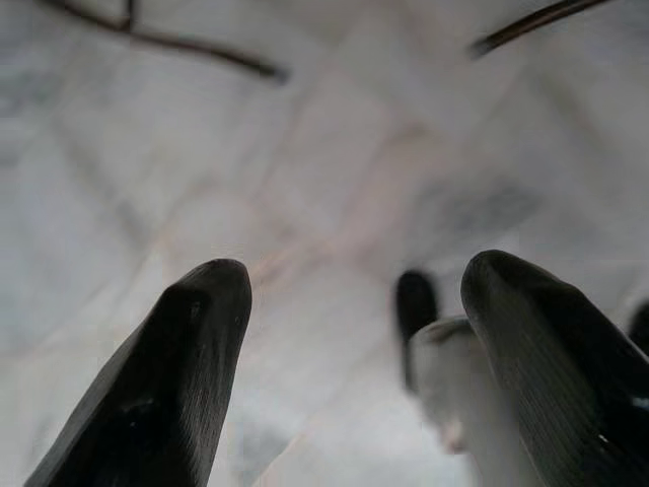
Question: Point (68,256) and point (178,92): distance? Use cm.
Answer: About 37.9 cm.

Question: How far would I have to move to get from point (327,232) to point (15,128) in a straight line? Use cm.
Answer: About 66.8 cm.

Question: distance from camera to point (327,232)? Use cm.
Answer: About 66.2 cm.

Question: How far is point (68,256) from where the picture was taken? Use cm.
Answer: About 78.6 cm.

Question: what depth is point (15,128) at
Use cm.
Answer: About 80.5 cm.

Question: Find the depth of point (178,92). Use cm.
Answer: About 76.6 cm.

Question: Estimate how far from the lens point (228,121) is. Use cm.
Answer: About 74.9 cm.

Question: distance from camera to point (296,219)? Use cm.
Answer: About 67.7 cm.

